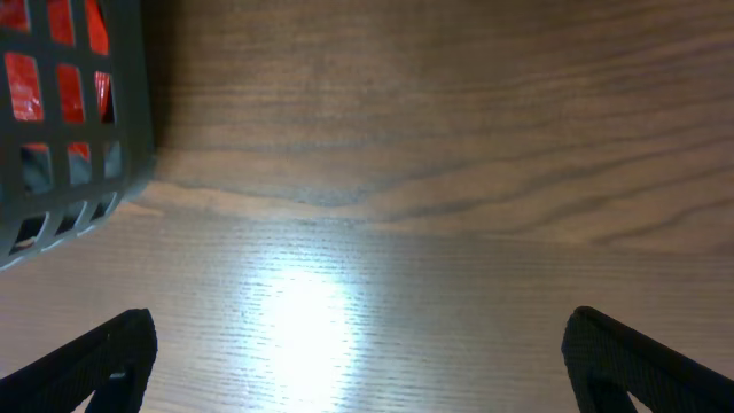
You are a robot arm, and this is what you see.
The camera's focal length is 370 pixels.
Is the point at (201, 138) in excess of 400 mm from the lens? No.
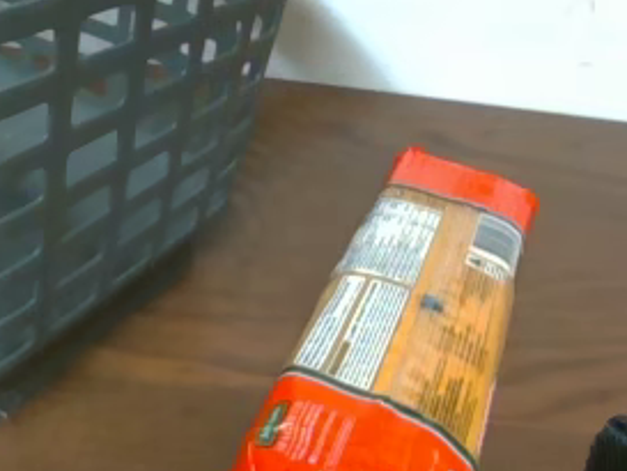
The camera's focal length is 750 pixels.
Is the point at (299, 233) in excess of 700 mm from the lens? No.
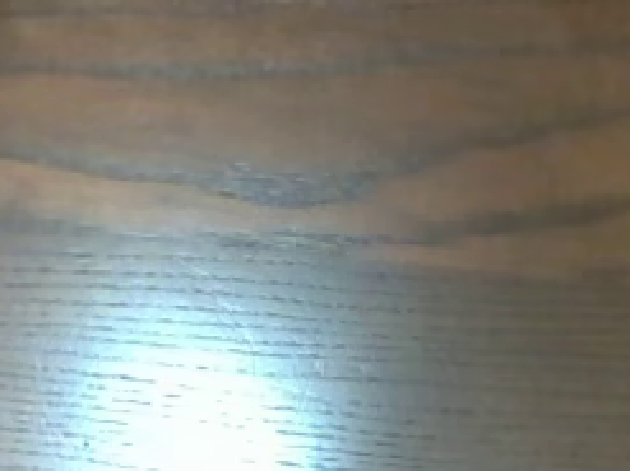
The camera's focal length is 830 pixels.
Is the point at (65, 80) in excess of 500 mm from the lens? No.
